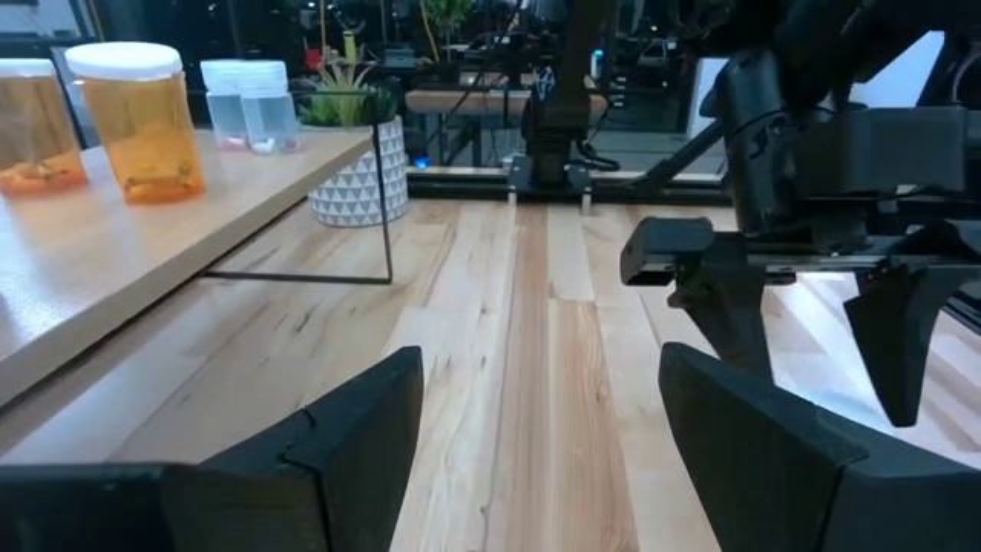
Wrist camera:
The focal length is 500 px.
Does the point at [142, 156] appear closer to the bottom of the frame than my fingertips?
No

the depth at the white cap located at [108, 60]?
Approximately 23.3cm

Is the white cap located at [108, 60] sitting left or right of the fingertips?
Left

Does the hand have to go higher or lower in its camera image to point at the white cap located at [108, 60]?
Up

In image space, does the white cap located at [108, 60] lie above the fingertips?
Yes

